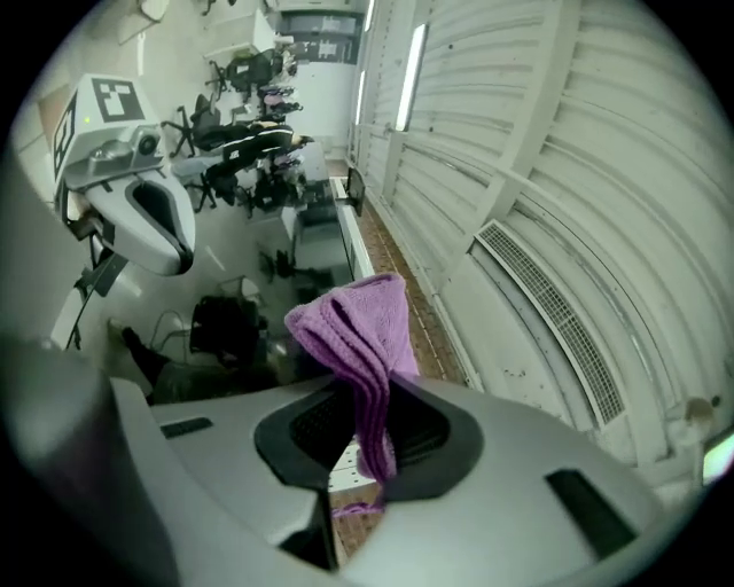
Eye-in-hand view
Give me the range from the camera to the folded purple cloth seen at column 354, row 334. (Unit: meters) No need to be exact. 0.1 m, roughly.
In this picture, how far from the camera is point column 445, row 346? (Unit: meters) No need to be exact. Close to 1.2 m.
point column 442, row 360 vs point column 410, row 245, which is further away point column 410, row 245
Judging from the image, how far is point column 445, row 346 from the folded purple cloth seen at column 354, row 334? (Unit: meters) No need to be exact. My estimate is 1.3 m.
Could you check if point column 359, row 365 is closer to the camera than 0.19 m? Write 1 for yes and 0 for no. 1
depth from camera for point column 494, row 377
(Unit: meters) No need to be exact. Point column 494, row 377 sits about 0.9 m away.
